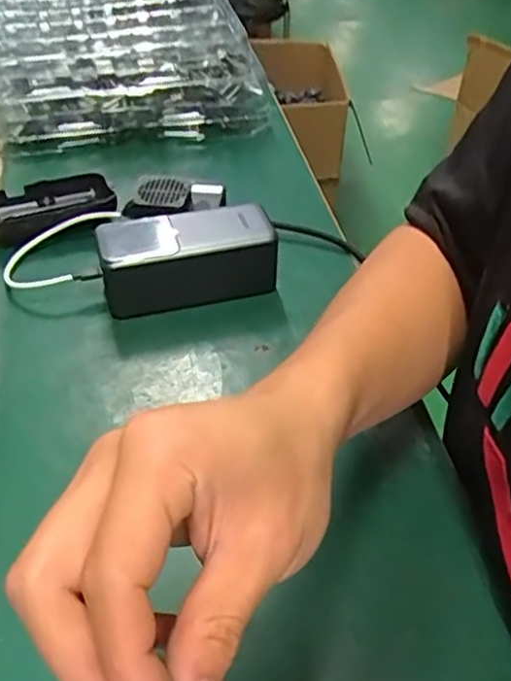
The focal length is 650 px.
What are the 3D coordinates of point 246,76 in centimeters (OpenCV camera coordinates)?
(-1.0, -26.6, 69.0)

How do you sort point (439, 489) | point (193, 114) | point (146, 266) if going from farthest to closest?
point (193, 114) > point (146, 266) > point (439, 489)

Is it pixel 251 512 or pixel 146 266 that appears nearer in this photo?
pixel 251 512

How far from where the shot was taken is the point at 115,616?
0.16 metres

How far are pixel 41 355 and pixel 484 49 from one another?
1770mm

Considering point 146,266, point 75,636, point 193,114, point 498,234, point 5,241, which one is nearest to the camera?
point 75,636

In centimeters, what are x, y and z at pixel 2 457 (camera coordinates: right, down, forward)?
(-15.5, 7.2, 38.9)

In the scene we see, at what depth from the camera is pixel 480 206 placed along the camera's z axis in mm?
337

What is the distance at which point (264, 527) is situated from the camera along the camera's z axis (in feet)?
0.63

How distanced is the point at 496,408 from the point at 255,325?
21.7 centimetres

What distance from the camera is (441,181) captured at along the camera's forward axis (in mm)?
380

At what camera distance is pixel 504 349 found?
0.30 meters

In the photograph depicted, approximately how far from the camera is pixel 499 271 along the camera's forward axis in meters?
0.31

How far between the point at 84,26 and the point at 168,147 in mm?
155

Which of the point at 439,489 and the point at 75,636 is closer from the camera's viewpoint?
the point at 75,636

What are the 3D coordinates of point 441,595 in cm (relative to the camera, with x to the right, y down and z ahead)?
(9.9, 13.6, 33.6)

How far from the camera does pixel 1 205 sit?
55.9 centimetres

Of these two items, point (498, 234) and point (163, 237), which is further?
point (163, 237)

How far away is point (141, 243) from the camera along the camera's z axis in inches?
18.60

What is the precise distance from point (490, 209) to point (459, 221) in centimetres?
3.2

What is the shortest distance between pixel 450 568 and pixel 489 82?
1.82 m

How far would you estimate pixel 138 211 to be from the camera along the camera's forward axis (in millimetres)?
509

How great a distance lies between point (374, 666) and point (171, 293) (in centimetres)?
29.2
